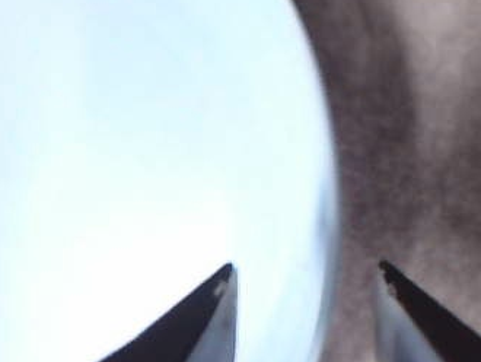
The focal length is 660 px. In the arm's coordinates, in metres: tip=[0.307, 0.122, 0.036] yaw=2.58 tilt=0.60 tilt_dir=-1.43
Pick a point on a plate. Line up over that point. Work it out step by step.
Plate: at (80, 114)
Spot straight below the gripper: (361, 266)
Offset right in the picture ≈ -0.085 m
Offset up in the picture ≈ 0.041 m
Picture right, in the arm's axes = (cos(yaw), sin(yaw)) = (cos(2.58), sin(2.58)) = (-0.846, 0.533)
Picture up, in the arm's axes = (-sin(yaw), cos(yaw)) = (-0.533, -0.846)
Move = offset right × picture right + offset up × picture up = -0.085 × (-0.846, 0.533) + 0.041 × (-0.533, -0.846) = (0.050, -0.080) m
New position = tip + move = (0.307, 0.122) + (0.050, -0.080) = (0.357, 0.042) m
Distance to move = √(0.050² + (-0.080)²) = 0.094 m
Already lined up (within 0.02 m)? 0.094 ≥ 0.02, so no
